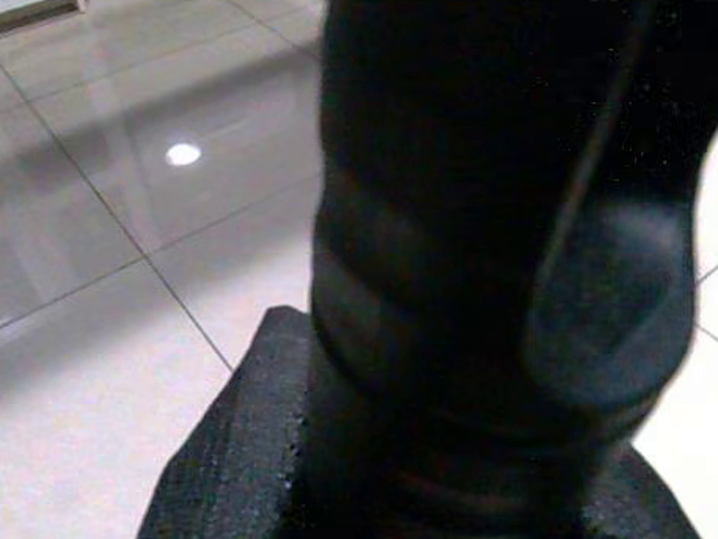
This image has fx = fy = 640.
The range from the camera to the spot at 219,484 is 5.8 cm.
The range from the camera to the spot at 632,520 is 6.2 cm.
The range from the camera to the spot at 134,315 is 91.3 cm.
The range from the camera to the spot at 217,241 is 100.2 cm.
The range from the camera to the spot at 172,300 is 92.8 cm.
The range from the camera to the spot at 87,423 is 80.9 cm.
